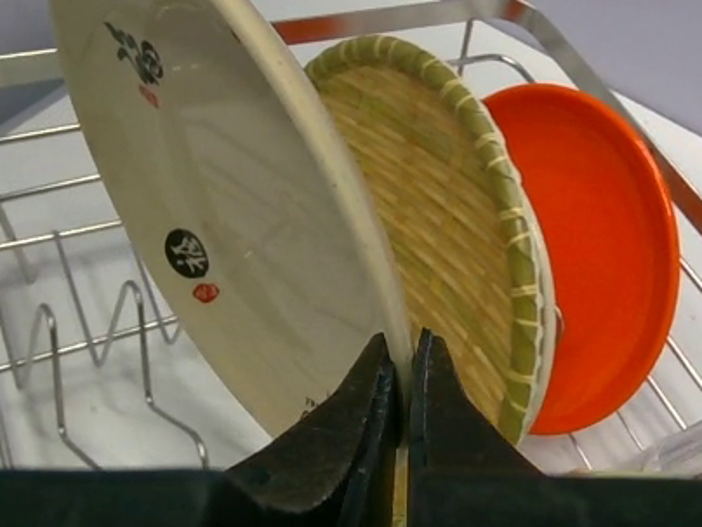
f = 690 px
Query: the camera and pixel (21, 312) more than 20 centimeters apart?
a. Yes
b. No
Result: a
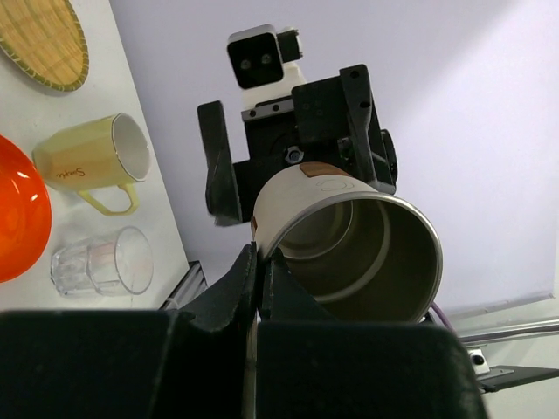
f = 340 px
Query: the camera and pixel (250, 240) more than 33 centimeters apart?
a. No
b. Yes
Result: b
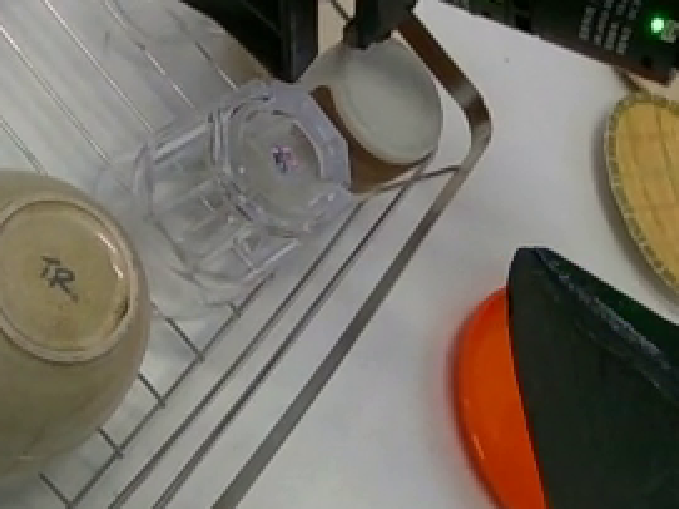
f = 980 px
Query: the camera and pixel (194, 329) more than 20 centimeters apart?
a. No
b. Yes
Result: b
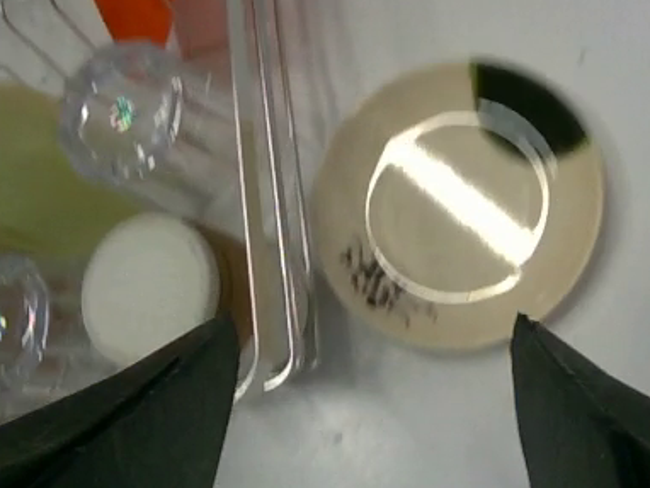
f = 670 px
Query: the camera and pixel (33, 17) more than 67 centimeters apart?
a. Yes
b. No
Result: b
